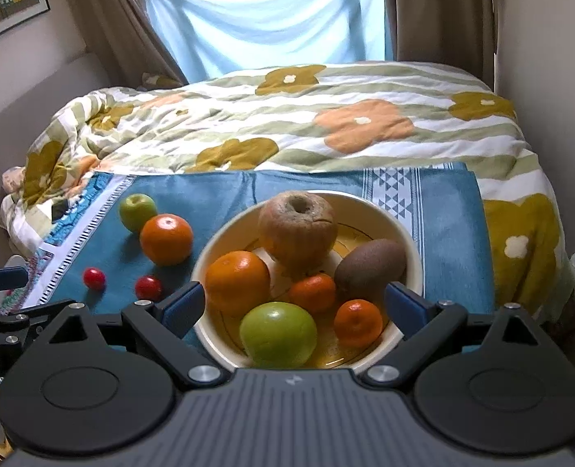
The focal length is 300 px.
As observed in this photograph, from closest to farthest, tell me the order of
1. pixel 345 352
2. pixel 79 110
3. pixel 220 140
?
pixel 345 352 < pixel 220 140 < pixel 79 110

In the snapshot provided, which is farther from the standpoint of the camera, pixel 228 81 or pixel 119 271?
pixel 228 81

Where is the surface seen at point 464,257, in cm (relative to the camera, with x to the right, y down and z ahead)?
(16.6, 2.5, 25.2)

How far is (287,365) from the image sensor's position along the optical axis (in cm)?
19.9

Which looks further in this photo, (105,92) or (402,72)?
(105,92)

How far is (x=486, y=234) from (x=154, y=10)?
190.1cm

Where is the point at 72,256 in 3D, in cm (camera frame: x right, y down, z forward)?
(-32.8, 4.0, 38.2)

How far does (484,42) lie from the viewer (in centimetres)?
90.5

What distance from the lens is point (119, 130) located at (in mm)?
1102

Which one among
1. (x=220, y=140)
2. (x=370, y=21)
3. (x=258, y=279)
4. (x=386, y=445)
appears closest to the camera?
(x=386, y=445)

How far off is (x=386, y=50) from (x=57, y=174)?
156.0 cm

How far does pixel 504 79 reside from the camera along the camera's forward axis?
2.976ft

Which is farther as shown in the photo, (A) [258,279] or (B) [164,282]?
(B) [164,282]

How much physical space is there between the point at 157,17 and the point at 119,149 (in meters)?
0.949

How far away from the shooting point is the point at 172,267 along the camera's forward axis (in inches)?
12.93

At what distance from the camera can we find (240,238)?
0.313 m

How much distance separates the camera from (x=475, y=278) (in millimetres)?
235

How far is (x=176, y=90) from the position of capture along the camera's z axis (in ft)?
4.369

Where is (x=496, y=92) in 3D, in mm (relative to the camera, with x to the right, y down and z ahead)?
(932, -612, 1014)

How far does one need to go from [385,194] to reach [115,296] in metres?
0.341

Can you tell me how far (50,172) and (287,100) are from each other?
3.179 ft

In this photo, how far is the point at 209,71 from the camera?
155.5cm

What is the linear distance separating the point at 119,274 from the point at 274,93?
3.055 feet
